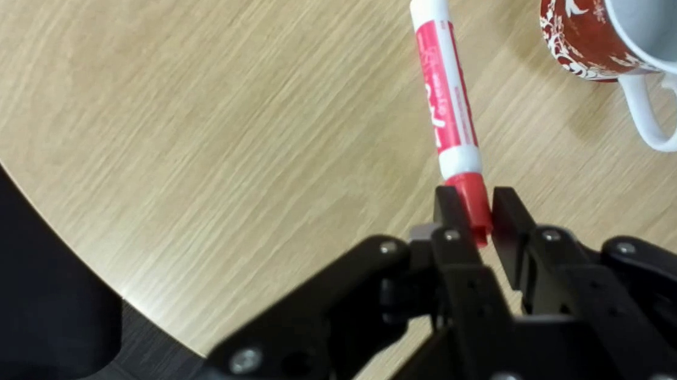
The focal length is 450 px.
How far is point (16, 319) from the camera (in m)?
0.608
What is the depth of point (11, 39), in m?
0.306
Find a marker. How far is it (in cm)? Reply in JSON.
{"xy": [446, 87], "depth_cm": 18.5}
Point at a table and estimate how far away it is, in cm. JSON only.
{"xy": [213, 130], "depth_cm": 31.1}
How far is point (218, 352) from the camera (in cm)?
8.4
